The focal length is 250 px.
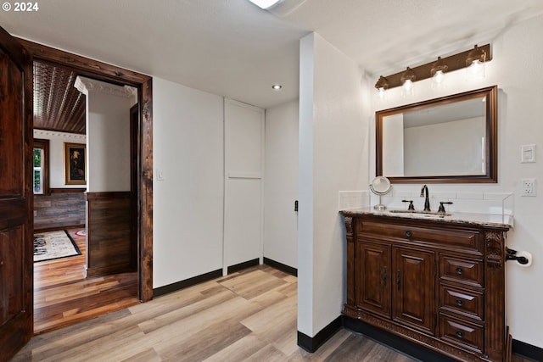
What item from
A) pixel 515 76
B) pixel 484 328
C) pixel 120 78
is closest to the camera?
pixel 484 328

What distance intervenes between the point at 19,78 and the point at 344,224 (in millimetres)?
2630

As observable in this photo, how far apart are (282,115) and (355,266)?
6.93ft

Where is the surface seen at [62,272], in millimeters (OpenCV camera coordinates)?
(-2677, 1173, 3139)

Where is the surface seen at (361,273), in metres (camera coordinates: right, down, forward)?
(0.70, 0.73, 1.93)

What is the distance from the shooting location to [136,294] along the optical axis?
2.57 m

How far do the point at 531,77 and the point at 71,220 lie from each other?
8.01 metres

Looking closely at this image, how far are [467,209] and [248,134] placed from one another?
8.16ft

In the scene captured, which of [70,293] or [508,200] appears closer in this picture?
[508,200]

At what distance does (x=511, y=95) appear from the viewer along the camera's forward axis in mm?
1682

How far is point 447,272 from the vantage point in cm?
155

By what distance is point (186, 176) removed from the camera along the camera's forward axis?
274cm

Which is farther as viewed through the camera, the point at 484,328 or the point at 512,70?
the point at 512,70

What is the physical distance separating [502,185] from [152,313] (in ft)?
9.75

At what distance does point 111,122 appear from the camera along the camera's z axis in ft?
10.5

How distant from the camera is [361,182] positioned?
2248mm

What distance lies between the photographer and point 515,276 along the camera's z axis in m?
1.65

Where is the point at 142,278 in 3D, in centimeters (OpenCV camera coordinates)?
(-126, 96, 241)

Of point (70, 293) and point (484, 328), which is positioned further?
point (70, 293)

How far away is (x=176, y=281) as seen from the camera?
266cm

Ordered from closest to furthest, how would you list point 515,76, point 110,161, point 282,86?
point 515,76
point 282,86
point 110,161

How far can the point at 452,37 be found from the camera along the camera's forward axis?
177 cm

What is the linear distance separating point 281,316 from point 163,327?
0.99 meters
